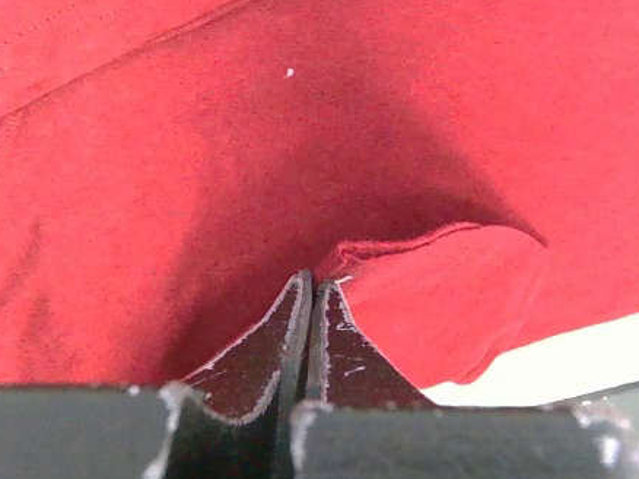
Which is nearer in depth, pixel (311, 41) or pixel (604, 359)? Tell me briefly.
Pixel (311, 41), I think.

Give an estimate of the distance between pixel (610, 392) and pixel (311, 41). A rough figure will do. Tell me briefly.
Roughly 30 cm in a straight line.

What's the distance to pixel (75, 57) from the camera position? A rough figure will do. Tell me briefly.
19 cm, roughly.

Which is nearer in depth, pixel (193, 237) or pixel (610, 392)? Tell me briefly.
Going with pixel (193, 237).

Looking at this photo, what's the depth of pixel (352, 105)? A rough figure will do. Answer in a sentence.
That's 22 cm.

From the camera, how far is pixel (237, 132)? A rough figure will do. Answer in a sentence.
It's 22 cm away.

